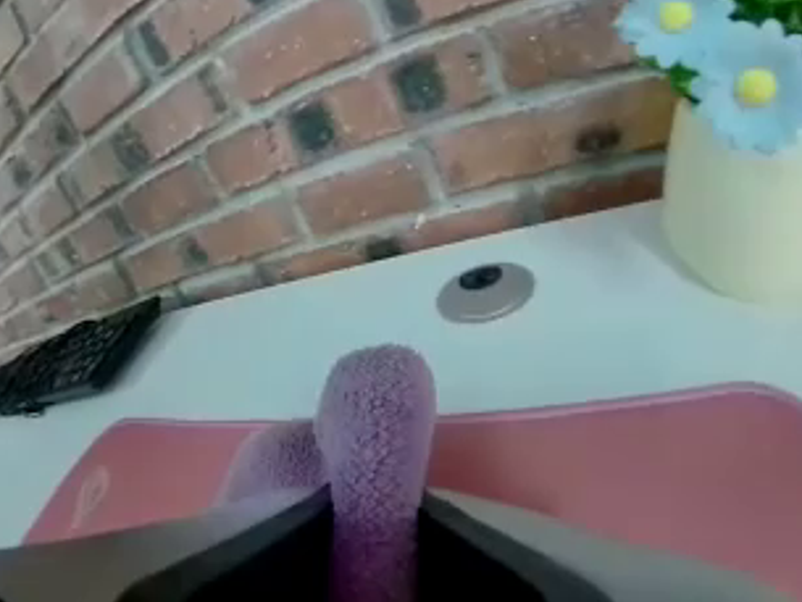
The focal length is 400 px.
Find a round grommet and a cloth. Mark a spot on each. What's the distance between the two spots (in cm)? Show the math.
Round grommet: pixel (485, 295), depth ≈ 22.5 cm
Cloth: pixel (372, 469), depth ≈ 9.2 cm
Gap in the image plane ≈ 7.5 cm
Depth gap = 22.5 − 9.2 = 13.3 cm
Total distance = √(gap in the image plane² + depth gap²) = √(7.5² + 13.3²) = 15.3 cm
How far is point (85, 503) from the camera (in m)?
0.196
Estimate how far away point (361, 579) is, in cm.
8.5
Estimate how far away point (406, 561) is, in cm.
8.7
